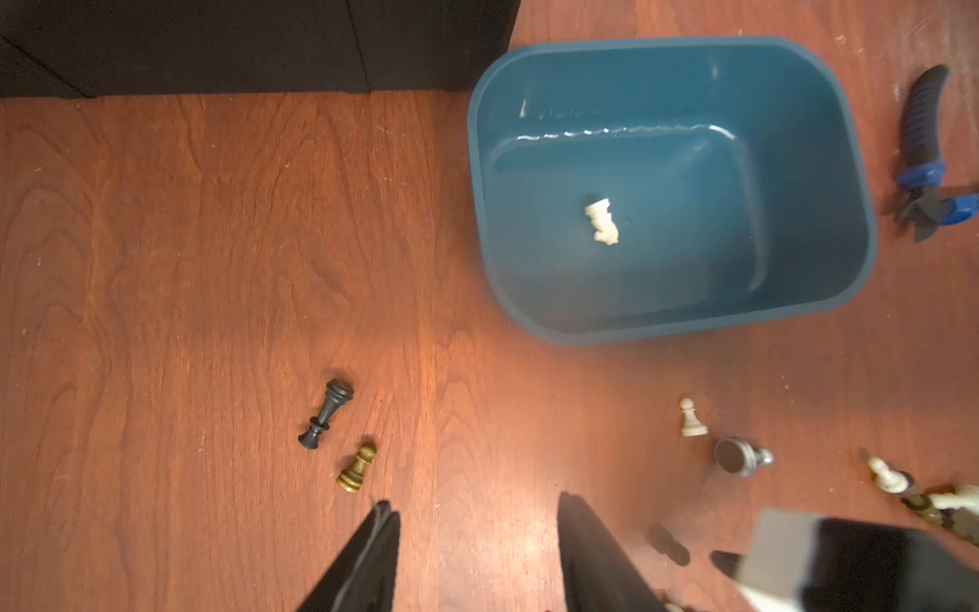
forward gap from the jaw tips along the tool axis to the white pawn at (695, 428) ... 5.0 in.
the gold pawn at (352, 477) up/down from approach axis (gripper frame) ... Down by 3.9 in.
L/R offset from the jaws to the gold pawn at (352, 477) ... Left by 3.3 in.
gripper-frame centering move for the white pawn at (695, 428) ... Right by 6.2 in, down by 3.9 in.
